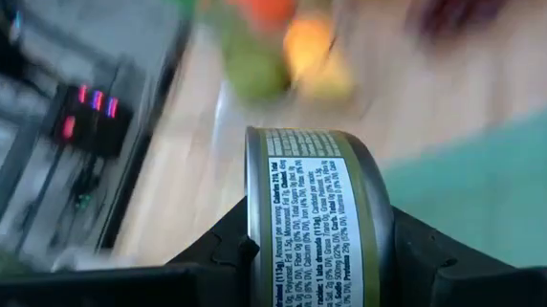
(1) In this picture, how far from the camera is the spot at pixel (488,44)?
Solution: 272 mm.
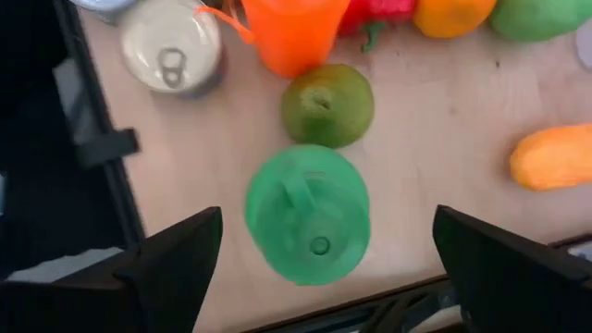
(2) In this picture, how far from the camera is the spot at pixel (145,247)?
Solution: 74 mm.
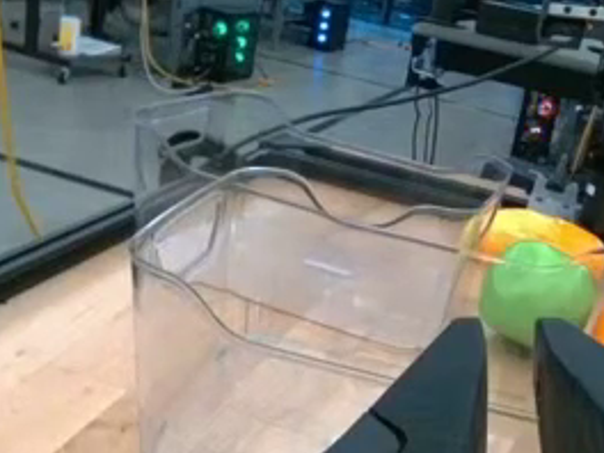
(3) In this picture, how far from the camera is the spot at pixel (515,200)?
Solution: 776 mm.
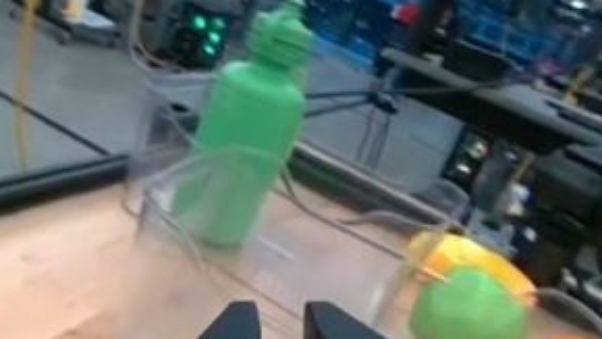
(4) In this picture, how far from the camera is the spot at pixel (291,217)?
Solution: 509 mm.
